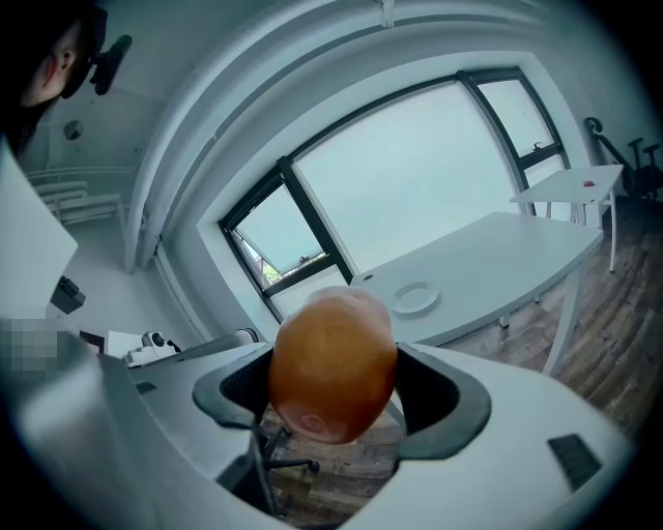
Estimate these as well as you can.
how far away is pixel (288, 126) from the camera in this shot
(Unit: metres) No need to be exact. 0.64 metres
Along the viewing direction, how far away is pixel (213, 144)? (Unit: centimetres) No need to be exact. 62 centimetres
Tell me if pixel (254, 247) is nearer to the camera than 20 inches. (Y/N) N
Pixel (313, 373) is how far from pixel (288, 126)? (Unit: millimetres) 987 millimetres
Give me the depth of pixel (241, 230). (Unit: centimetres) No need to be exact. 122 centimetres
